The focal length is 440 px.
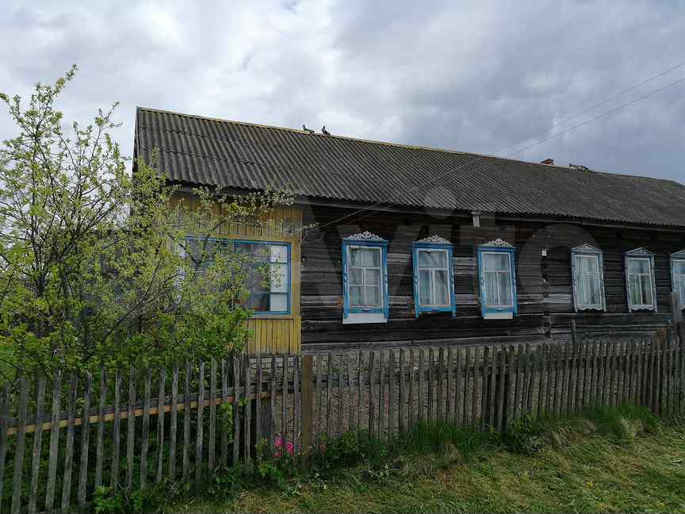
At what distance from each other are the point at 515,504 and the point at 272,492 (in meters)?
2.15

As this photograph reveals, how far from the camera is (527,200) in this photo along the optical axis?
11.8 metres

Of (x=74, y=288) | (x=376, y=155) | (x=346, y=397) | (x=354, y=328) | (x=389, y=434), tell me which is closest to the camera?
(x=74, y=288)

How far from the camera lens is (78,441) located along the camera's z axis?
3.90 m

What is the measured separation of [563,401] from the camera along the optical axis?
550 centimetres

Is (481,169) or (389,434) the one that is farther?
(481,169)

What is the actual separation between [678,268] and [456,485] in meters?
13.4

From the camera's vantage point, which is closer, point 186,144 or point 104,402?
point 104,402

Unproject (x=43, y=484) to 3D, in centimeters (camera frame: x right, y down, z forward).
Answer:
(-253, 192, 369)

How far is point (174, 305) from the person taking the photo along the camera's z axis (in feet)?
14.2

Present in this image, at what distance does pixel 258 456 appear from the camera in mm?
3998

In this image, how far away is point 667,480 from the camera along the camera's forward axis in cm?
436

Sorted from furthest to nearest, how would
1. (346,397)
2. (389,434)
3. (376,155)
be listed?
(376,155), (346,397), (389,434)

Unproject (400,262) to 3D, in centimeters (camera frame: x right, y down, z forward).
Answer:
(130, 13, 974)

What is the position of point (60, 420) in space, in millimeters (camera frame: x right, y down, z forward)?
(-2171, 1255, 3352)

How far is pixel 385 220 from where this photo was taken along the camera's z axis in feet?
31.7

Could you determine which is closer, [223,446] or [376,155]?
[223,446]

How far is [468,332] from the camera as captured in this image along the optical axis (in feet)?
33.4

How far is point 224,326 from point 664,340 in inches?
250

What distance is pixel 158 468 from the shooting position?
361cm

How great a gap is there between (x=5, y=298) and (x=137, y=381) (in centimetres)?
126

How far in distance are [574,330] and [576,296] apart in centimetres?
94

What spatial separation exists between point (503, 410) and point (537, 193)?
925cm
